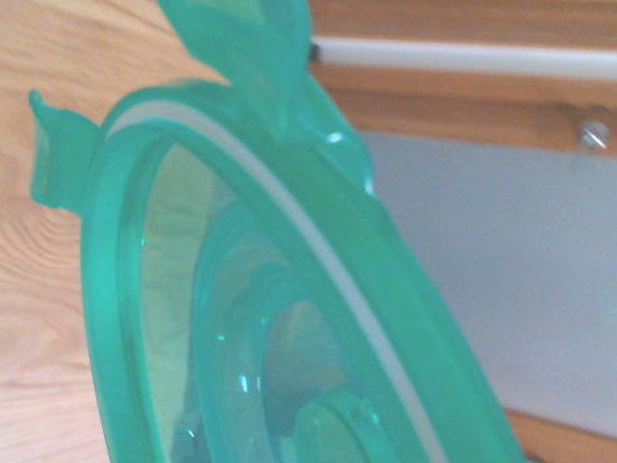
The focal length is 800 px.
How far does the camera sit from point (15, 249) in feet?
1.486

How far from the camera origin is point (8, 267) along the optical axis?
1.477 feet

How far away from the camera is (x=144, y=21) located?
0.511 metres

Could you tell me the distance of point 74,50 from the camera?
18.30 inches

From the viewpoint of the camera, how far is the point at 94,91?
1.591 ft

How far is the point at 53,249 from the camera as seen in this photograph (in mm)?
480

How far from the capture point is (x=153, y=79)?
53.0cm

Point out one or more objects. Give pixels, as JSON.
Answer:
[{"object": "lid", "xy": [284, 384]}]
